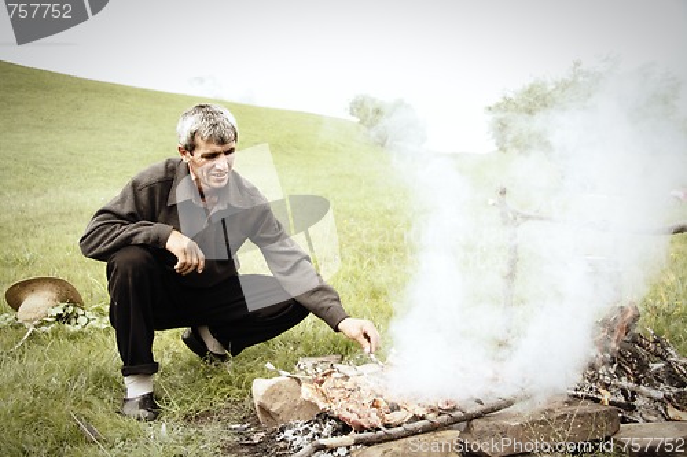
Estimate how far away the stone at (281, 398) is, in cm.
262.7
